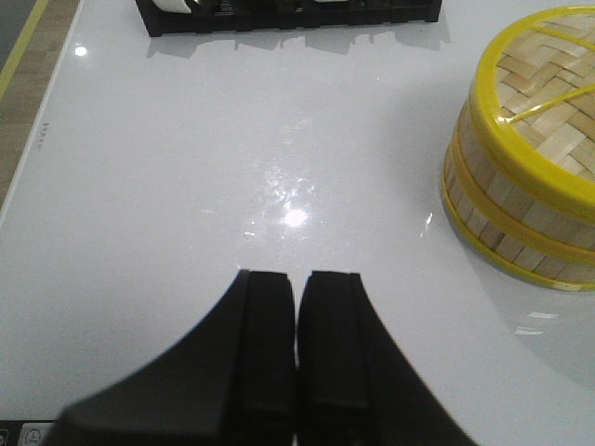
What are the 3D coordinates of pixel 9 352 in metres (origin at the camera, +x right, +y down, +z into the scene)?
(-0.263, 0.137, 0.419)

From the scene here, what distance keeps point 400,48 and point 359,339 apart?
0.574 metres

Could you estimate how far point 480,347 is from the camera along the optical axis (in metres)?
0.396

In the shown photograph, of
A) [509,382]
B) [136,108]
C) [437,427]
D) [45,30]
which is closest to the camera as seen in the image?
[437,427]

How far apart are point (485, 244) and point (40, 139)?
0.519 metres

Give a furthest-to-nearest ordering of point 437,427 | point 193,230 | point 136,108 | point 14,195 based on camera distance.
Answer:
point 136,108 > point 14,195 > point 193,230 > point 437,427

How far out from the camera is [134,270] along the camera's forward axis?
456mm

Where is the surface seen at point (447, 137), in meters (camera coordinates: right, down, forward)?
(0.169, -0.074, 0.519)

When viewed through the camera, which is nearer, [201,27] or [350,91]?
[350,91]

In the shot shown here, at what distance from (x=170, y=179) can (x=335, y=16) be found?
1.031ft

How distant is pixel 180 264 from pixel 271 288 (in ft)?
1.215

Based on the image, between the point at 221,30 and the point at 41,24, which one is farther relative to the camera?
the point at 41,24

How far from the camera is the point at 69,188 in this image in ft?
1.697

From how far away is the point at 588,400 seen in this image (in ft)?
1.209

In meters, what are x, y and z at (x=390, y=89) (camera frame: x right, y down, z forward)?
(0.113, -0.139, 0.564)

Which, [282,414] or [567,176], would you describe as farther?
[567,176]

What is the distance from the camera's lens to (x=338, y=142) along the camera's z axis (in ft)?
1.723

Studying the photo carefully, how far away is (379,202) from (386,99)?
5.80 inches

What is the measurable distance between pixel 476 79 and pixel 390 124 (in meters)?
0.164

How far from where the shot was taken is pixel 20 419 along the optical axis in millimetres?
387

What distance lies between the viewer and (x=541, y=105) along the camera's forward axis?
1.128ft

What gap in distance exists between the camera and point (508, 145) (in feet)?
1.109

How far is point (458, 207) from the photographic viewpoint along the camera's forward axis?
0.441 meters
